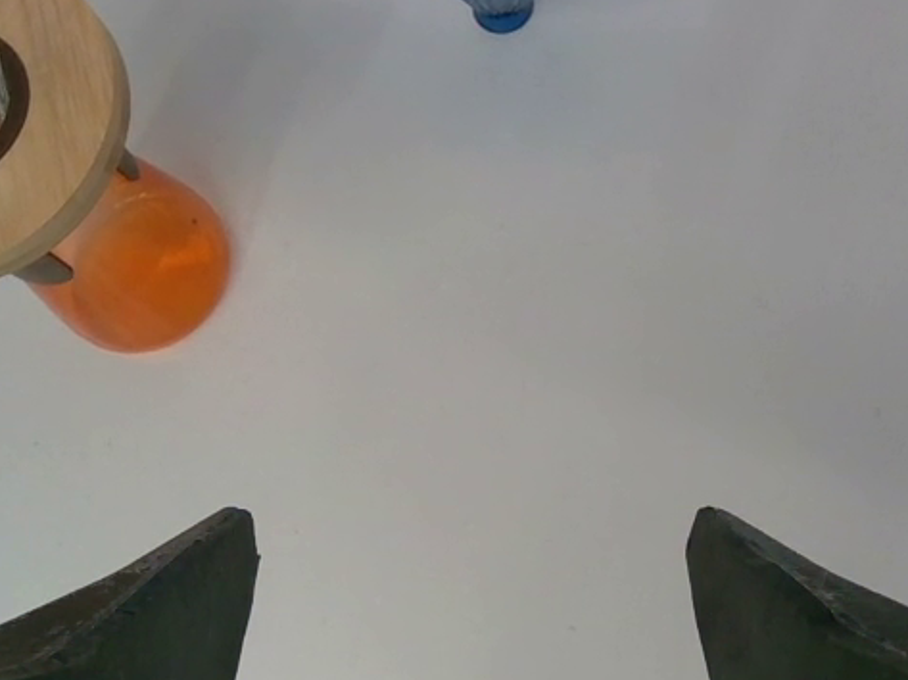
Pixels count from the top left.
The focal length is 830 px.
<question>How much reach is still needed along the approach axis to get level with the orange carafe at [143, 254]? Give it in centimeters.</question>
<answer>20.6 cm.</answer>
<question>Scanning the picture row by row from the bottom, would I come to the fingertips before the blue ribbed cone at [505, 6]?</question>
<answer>Yes.</answer>
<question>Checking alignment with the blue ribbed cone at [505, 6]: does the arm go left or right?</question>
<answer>Right.</answer>
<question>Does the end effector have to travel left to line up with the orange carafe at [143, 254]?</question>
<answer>Yes.</answer>
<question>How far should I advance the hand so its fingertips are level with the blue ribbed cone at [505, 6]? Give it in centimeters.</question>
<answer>31.9 cm.</answer>
